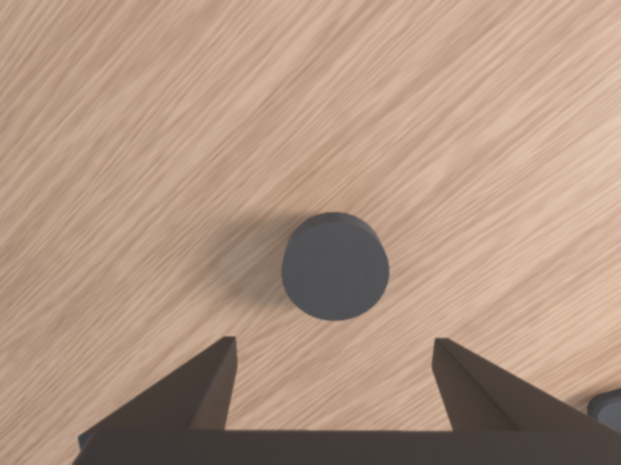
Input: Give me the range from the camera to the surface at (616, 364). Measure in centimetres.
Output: Approximately 22.9cm.
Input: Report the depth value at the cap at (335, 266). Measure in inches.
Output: Approximately 7.5in.
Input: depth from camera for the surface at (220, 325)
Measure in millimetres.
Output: Approximately 225mm.
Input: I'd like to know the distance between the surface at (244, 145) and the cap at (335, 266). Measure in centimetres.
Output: Approximately 7.5cm.
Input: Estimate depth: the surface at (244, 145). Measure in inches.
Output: Approximately 7.6in.
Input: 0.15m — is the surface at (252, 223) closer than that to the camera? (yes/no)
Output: No.
